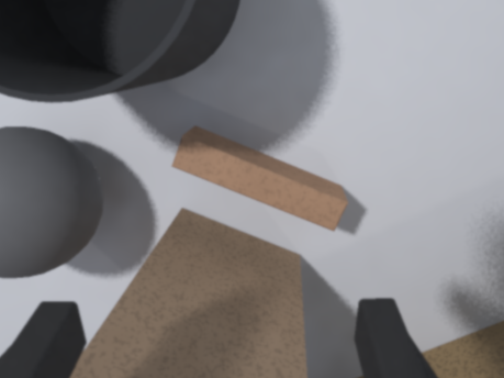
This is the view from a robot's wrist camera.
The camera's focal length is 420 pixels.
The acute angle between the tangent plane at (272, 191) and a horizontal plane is 0 deg.
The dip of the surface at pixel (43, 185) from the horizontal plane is 51 deg.
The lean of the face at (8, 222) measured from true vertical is 67 deg.
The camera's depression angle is 71 deg.
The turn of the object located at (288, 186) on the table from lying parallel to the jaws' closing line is 22 deg.
